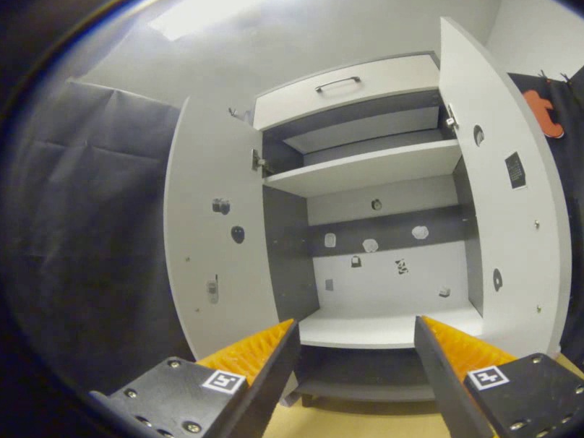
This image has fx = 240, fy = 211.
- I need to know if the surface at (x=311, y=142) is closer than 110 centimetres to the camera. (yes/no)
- Yes
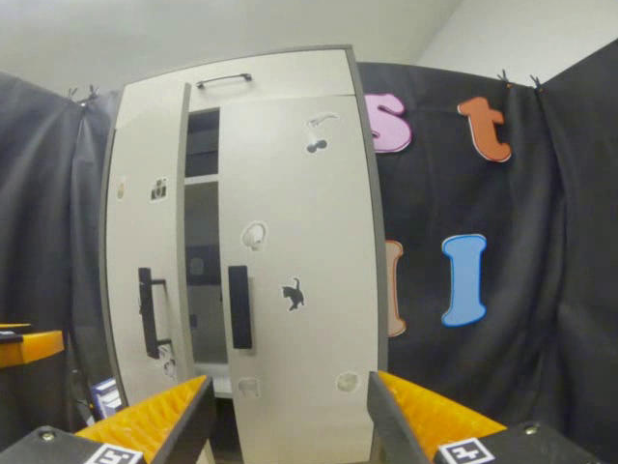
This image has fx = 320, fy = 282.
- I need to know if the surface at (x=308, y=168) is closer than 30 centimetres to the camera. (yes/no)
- No
